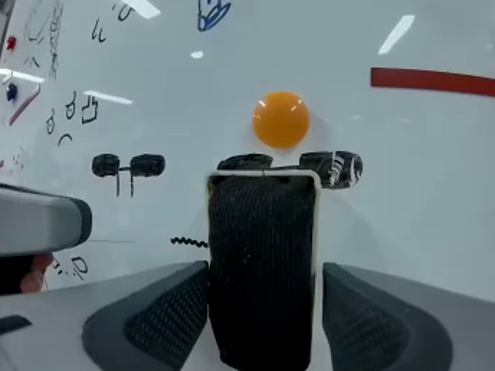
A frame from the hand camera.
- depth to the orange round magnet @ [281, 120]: 108 millimetres.
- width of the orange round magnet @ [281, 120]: 29 millimetres.
